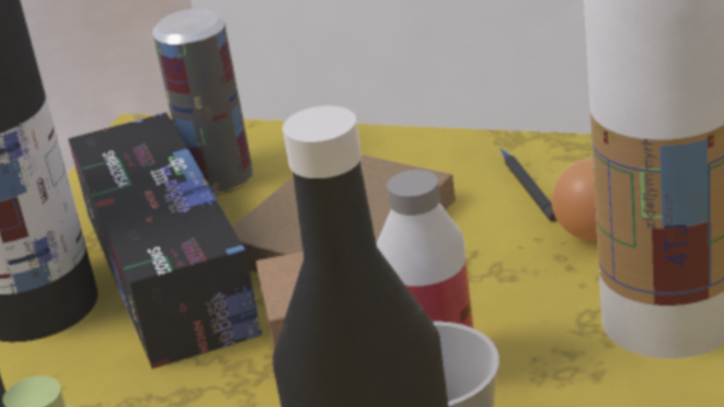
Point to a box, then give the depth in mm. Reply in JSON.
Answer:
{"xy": [165, 240], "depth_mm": 1039}

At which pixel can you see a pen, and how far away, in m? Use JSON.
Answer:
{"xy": [530, 186], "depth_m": 1.157}

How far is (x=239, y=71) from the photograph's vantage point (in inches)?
60.27

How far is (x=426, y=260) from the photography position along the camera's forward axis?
36.59 inches

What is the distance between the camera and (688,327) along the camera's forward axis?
3.163 feet

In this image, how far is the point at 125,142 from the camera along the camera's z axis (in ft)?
3.82

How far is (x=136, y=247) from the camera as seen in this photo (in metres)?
1.04

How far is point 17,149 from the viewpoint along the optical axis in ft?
3.35

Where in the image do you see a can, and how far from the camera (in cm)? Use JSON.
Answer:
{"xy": [204, 95], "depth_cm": 117.4}

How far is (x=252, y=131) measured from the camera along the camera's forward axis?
1302 millimetres

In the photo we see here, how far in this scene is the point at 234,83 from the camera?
3.910 ft
